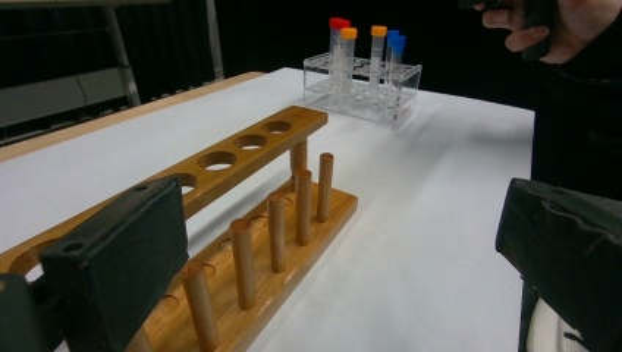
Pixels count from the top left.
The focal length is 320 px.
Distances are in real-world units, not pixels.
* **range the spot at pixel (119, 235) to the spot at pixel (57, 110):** 190 cm
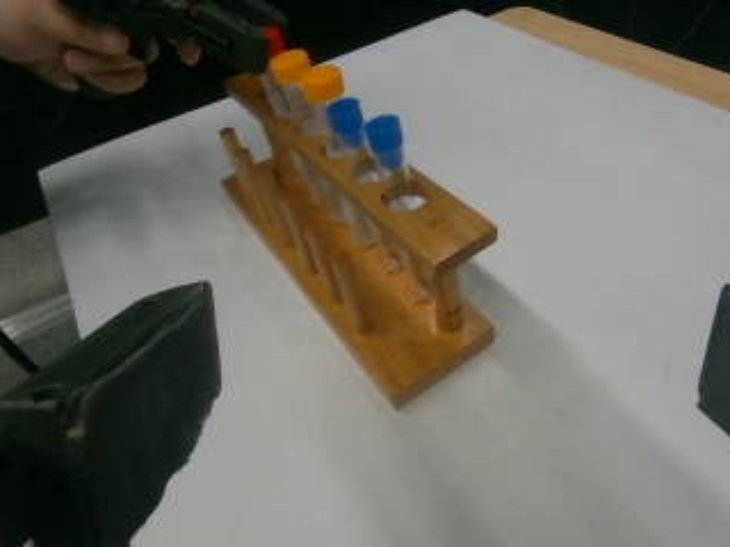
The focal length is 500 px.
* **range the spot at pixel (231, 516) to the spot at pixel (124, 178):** 33 cm
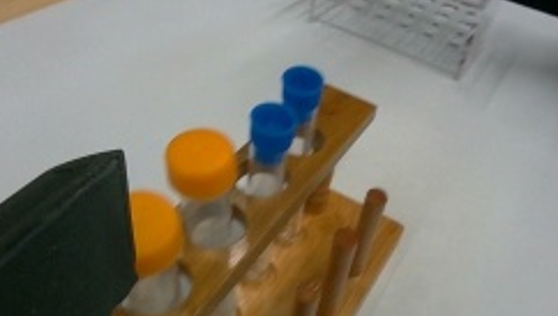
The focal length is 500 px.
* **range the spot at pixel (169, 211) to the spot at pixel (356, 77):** 31 cm
